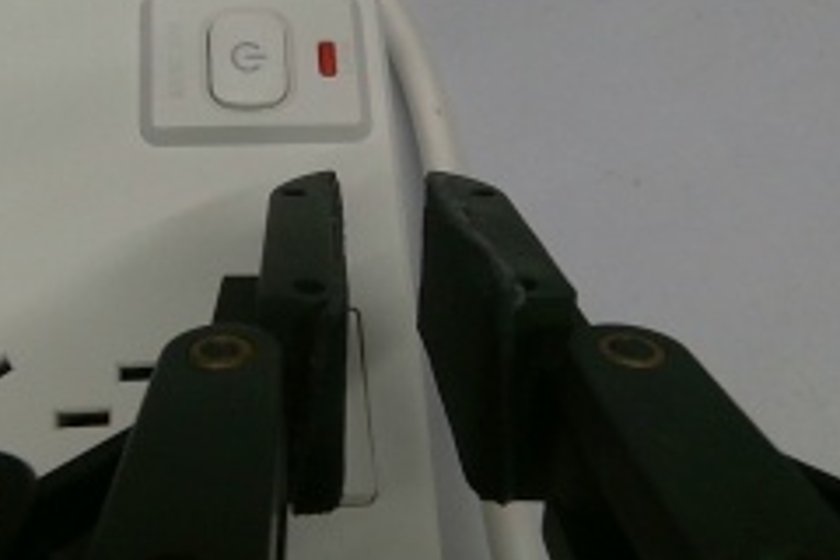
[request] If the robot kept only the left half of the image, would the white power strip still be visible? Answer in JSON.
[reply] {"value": "yes"}
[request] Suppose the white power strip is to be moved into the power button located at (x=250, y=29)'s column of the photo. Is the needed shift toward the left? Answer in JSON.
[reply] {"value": "no"}
